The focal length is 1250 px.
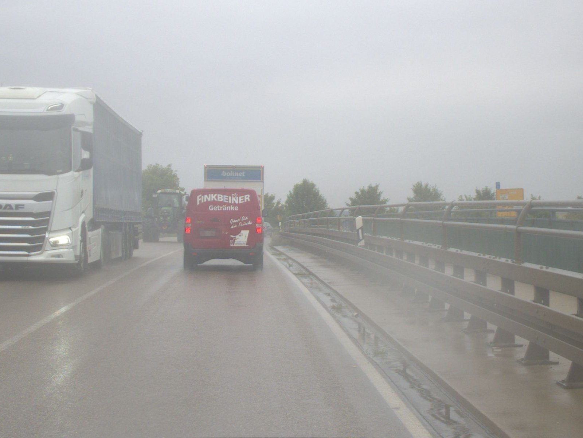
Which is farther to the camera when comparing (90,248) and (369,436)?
(90,248)

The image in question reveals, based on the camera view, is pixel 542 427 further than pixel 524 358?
No

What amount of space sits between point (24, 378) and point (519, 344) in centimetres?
468

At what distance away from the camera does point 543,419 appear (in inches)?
325

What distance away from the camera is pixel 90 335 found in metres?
13.6

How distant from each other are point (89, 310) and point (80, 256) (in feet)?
26.3

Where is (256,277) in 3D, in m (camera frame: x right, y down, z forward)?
(-0.77, 1.30, 27.78)

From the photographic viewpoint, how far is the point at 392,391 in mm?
9762

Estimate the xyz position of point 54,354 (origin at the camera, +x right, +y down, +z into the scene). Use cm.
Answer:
(-226, 128, 1184)

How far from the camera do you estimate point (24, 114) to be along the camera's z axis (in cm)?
2469

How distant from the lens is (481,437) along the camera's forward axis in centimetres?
787

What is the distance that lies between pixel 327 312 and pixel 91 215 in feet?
32.4

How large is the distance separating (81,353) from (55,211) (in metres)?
12.7

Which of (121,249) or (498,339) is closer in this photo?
(498,339)

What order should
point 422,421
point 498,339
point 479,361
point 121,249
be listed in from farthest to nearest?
1. point 121,249
2. point 498,339
3. point 479,361
4. point 422,421

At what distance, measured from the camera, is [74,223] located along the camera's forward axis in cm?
2449

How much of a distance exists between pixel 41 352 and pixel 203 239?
1581 centimetres

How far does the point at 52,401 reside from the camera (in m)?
9.21

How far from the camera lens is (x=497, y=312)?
11654mm

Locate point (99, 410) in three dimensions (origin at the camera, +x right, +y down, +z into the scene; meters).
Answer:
(-1.36, 1.34, 8.81)

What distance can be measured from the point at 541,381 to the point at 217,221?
18.4m

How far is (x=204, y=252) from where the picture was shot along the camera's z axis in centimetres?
2773

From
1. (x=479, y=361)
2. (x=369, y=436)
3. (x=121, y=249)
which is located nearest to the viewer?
(x=369, y=436)
